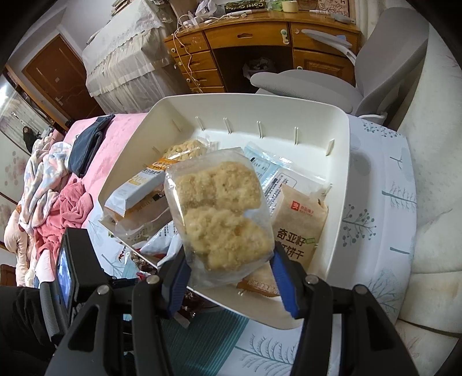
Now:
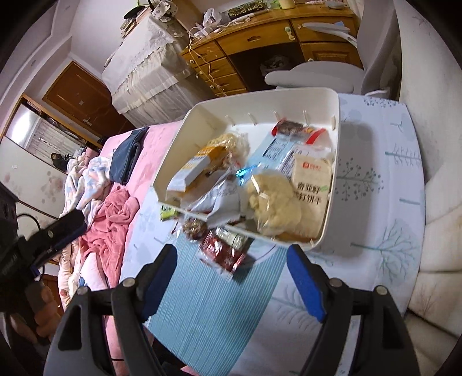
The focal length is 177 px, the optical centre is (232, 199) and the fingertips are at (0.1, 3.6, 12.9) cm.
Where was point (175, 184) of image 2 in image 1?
[114, 202]
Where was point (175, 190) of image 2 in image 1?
[114, 210]
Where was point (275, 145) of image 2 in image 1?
[254, 167]
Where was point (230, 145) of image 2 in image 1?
[194, 157]
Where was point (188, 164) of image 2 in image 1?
[137, 176]
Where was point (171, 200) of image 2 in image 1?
[108, 220]
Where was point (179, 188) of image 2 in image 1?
[117, 209]
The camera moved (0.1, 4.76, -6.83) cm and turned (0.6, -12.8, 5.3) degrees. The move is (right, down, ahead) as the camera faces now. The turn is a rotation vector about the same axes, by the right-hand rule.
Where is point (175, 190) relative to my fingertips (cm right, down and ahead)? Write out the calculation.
Match in image 1: (114, 210)
Lens distortion: too large to triangulate
Estimated depth: about 29.1 cm
Right of the camera: about -9.6 cm
Down from the camera: about -1.5 cm
Offset = (right, down, depth) - fingertips = (-9.6, -1.5, 29.1) - (0.1, 3.6, 12.9) = (-9.7, -5.1, 16.2) cm
Between the fingers? no
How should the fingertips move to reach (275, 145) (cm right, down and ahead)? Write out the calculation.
Match in image 1: (254, 167)
Lens distortion: too large to triangulate
Estimated depth: about 29.1 cm
Right of the camera: about 7.6 cm
Down from the camera: about -9.3 cm
Offset = (right, down, depth) - fingertips = (7.6, -9.3, 29.1) - (0.1, 3.6, 12.9) = (7.5, -12.9, 16.2) cm
Between the fingers? no
